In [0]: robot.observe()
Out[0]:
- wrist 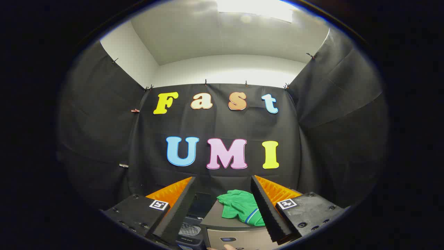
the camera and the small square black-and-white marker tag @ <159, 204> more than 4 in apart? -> No
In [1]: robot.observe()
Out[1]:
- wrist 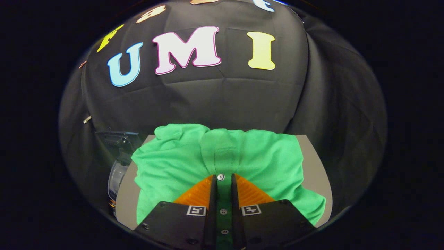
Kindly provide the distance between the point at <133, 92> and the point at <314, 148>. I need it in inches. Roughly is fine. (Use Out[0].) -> 82 in
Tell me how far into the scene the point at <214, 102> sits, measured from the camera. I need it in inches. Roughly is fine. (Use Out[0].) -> 46 in
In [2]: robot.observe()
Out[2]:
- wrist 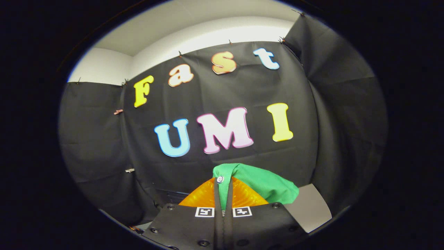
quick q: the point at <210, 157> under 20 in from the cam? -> No
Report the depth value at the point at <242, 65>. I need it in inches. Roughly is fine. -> 30 in
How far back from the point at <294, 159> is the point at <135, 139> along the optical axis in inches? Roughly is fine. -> 5 in
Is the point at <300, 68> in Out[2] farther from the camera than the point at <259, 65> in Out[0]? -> No
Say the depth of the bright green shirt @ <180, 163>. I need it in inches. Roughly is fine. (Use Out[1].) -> 6 in
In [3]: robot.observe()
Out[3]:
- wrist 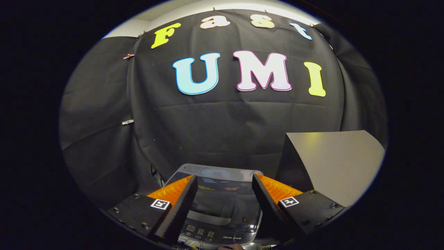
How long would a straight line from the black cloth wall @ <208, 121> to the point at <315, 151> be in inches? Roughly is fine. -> 24 in
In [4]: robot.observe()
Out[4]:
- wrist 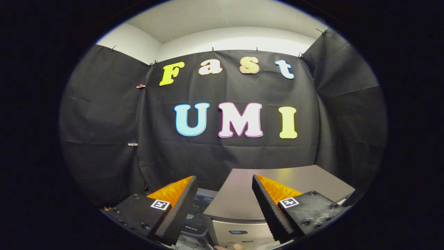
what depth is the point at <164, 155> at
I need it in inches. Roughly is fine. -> 36 in
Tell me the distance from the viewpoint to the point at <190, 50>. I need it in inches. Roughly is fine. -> 41 in
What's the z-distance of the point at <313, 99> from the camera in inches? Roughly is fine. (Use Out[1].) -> 20 in
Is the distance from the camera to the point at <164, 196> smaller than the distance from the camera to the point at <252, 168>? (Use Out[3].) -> Yes
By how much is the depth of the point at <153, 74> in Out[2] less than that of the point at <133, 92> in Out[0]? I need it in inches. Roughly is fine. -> 7 in
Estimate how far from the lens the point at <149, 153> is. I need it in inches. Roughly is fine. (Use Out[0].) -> 37 in
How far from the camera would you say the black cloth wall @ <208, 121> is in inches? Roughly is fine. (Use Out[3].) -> 28 in
